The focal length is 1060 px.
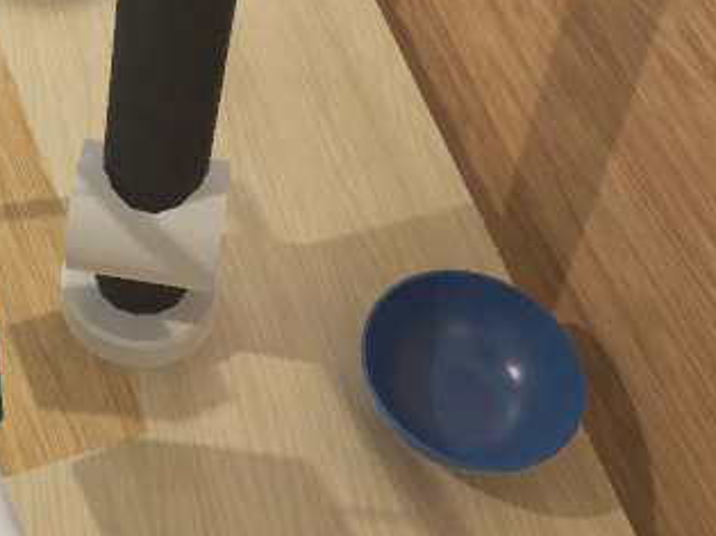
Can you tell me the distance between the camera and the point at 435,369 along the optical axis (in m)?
0.81

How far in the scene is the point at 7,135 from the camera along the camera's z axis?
0.84 m

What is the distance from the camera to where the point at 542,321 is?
79.6 centimetres

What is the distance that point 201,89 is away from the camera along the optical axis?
0.61 meters

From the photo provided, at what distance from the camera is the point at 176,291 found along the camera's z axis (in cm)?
73.3

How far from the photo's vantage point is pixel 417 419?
779 millimetres

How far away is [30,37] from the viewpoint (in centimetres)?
91.2

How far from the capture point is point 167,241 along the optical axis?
0.66m

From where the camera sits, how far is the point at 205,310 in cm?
75.3
